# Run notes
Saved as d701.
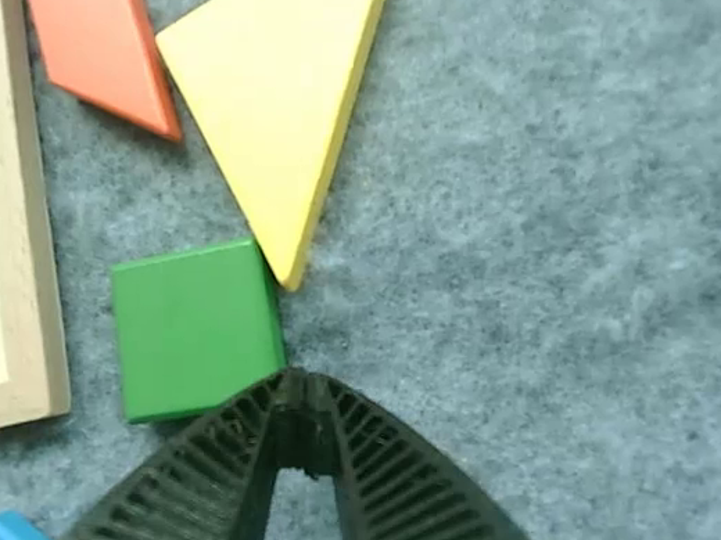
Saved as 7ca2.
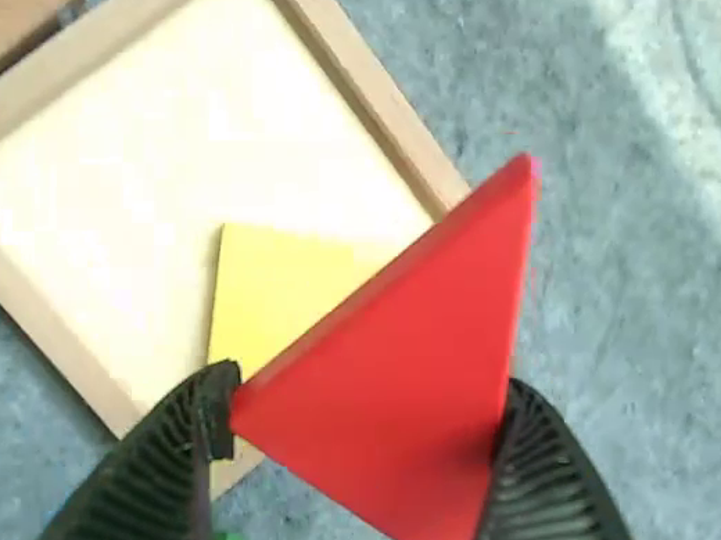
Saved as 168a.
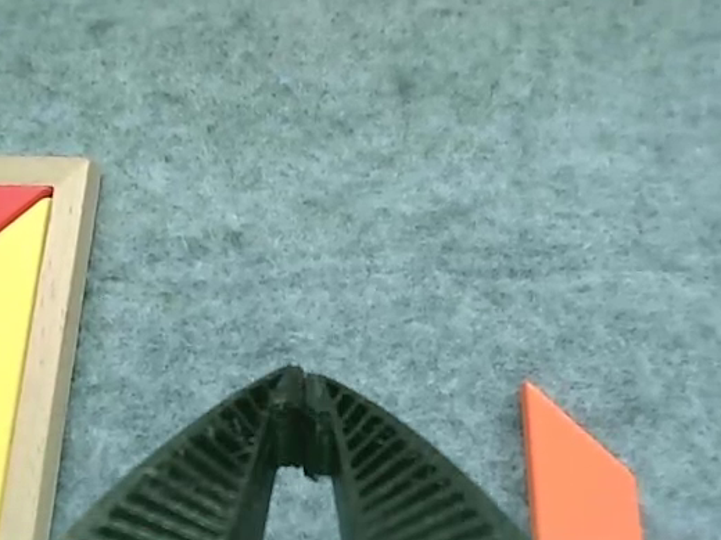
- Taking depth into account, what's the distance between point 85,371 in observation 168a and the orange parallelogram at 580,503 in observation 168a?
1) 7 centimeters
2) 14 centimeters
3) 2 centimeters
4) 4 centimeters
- 2
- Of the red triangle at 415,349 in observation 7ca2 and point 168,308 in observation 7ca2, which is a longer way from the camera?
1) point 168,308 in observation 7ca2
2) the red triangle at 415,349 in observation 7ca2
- 1
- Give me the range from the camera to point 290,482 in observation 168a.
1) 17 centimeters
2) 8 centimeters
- 1
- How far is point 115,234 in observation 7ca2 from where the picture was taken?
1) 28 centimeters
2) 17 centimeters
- 2
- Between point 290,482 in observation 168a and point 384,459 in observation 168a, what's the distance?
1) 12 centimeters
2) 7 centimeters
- 2
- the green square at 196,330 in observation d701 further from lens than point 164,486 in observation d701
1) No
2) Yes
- 2
